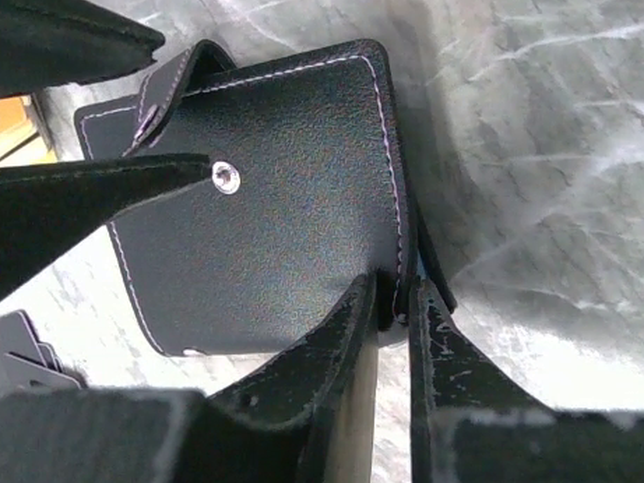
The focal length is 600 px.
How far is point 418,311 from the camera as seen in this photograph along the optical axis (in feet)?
0.372

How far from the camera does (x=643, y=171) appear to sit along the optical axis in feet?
0.382

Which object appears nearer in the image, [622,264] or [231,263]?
[622,264]

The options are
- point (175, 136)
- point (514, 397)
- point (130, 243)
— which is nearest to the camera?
point (514, 397)

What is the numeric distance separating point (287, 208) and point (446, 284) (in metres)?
0.045

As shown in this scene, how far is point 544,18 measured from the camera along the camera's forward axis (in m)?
0.119

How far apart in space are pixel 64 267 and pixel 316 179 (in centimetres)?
15.1

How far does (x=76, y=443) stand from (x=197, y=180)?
10.1 cm

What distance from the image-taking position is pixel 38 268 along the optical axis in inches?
3.74

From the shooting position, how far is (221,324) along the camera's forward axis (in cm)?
18.0

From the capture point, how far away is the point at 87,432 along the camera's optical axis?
0.116 feet

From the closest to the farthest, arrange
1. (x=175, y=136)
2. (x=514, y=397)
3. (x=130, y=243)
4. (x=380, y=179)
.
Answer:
(x=514, y=397)
(x=380, y=179)
(x=175, y=136)
(x=130, y=243)

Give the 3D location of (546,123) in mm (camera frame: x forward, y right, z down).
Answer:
(126, 49, -26)

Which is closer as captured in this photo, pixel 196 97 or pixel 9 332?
pixel 196 97

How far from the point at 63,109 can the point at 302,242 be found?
0.118 m

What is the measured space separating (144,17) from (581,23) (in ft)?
0.427

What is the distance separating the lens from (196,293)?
18.1 centimetres

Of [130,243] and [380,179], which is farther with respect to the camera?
[130,243]

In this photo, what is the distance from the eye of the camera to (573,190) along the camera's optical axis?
12.7 centimetres

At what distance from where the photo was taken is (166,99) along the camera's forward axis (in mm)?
144

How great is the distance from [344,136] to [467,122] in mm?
29

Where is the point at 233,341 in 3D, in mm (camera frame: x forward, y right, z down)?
(180, -24, 28)

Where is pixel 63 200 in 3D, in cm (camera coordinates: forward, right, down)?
(10.2, -4.0, -0.7)
